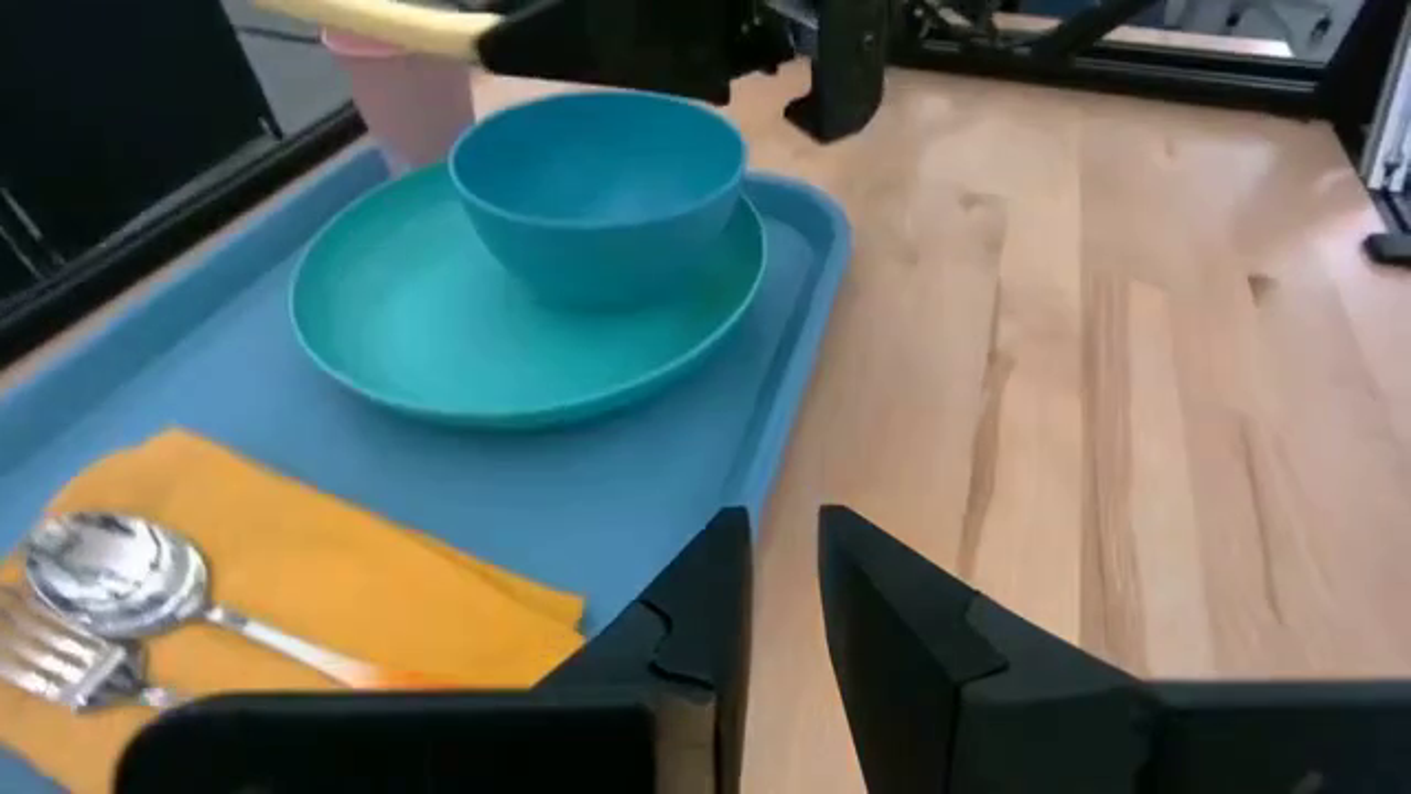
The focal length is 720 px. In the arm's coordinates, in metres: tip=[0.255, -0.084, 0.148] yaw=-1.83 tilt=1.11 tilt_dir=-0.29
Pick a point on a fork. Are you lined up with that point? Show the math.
Fork: pixel (54, 658)
Where the gripper would land if lowered vertically: below the picture
Offset right in the picture ≈ -0.224 m
Offset up in the picture ≈ 0.042 m
Picture right, in the arm's axes = (cos(yaw), sin(yaw)) = (cos(-1.83), sin(-1.83)) = (-0.256, -0.967)
Picture up, in the arm's axes = (-sin(yaw), cos(yaw)) = (0.967, -0.256)
Move = offset right * picture right + offset up * picture up = -0.224 * (-0.256, -0.967) + 0.042 * (0.967, -0.256) = (0.098, 0.206) m
Goal = tip + move = (0.255, -0.084) + (0.098, 0.206) = (0.353, 0.122) m
Distance to move = sqrt(0.098^2 + 0.206^2) = 0.228 m
Lined up (within 0.02 m)? 0.228 >= 0.02, so no
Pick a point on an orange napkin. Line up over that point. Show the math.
Orange napkin: pixel (289, 561)
Where the gripper would land if lowered vertically: below the picture
Offset right in the picture ≈ -0.164 m
Offset up in the picture ≈ 0.083 m
Picture right, in the arm's axes = (cos(yaw), sin(yaw)) = (cos(-1.83), sin(-1.83)) = (-0.256, -0.967)
Picture up, in the arm's axes = (-sin(yaw), cos(yaw)) = (0.967, -0.256)
Move = offset right * picture right + offset up * picture up = -0.164 * (-0.256, -0.967) + 0.083 * (0.967, -0.256) = (0.122, 0.137) m
Goal = tip + move = (0.255, -0.084) + (0.122, 0.137) = (0.377, 0.053) m
Distance to move = sqrt(0.122^2 + 0.137^2) = 0.183 m
Lined up before moving (within 0.02 m)? 0.183 >= 0.02, so no
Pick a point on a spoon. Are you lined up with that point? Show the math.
Spoon: pixel (111, 567)
Where the gripper would land if lowered vertically: below the picture
Offset right in the picture ≈ -0.224 m
Offset up in the picture ≈ 0.075 m
Picture right, in the arm's axes = (cos(yaw), sin(yaw)) = (cos(-1.83), sin(-1.83)) = (-0.256, -0.967)
Picture up, in the arm's axes = (-sin(yaw), cos(yaw)) = (0.967, -0.256)
Move = offset right * picture right + offset up * picture up = -0.224 * (-0.256, -0.967) + 0.075 * (0.967, -0.256) = (0.130, 0.197) m
Goal = tip + move = (0.255, -0.084) + (0.130, 0.197) = (0.385, 0.113) m
Distance to move = sqrt(0.130^2 + 0.197^2) = 0.236 m
Lined up (within 0.02 m)? 0.236 >= 0.02, so no
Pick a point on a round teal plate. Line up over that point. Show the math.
Round teal plate: pixel (419, 331)
Where the gripper would land if lowered vertically: below the picture
Offset right in the picture ≈ -0.155 m
Offset up in the picture ≈ 0.226 m
Picture right, in the arm's axes = (cos(yaw), sin(yaw)) = (cos(-1.83), sin(-1.83)) = (-0.256, -0.967)
Picture up, in the arm's axes = (-sin(yaw), cos(yaw)) = (0.967, -0.256)
Move = offset right * picture right + offset up * picture up = -0.155 * (-0.256, -0.967) + 0.226 * (0.967, -0.256) = (0.258, 0.092) m
Goal = tip + move = (0.255, -0.084) + (0.258, 0.092) = (0.513, 0.008) m
Distance to move = sqrt(0.258^2 + 0.092^2) = 0.274 m
Lined up before moving (within 0.02 m)? 0.274 >= 0.02, so no
